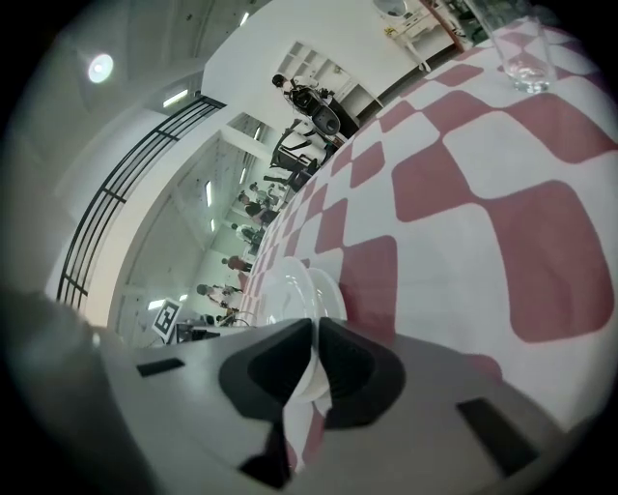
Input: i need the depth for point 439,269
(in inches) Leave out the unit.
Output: 3.0
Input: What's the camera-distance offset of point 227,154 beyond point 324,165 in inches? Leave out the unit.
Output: 128.0
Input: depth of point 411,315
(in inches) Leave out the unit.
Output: 3.1
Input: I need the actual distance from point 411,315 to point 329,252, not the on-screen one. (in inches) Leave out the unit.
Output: 5.0
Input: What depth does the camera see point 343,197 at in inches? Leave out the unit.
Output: 8.6
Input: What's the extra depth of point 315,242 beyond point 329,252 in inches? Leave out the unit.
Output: 1.8
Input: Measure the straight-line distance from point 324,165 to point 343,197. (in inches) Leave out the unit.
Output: 8.4
